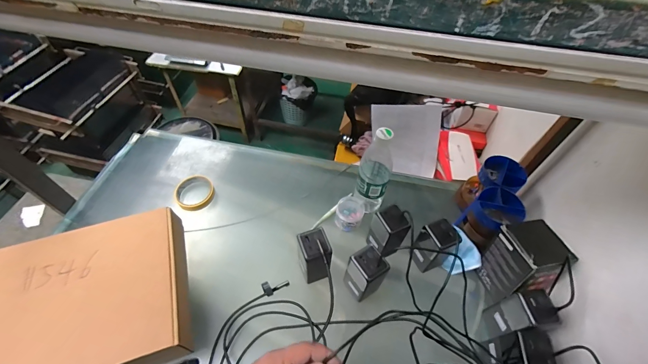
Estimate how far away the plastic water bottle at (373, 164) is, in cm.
62.2
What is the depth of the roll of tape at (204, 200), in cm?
69.1
